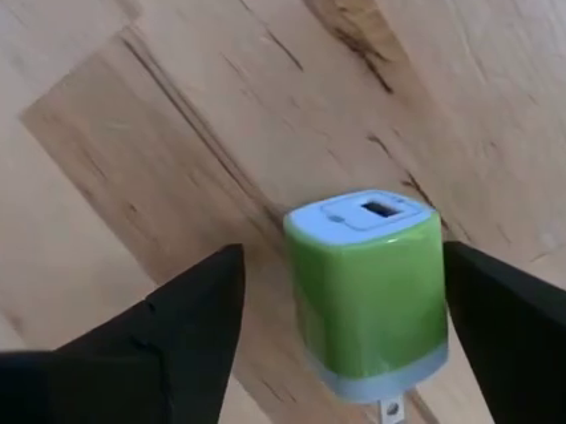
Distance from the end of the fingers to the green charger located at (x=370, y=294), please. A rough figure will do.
~25 mm
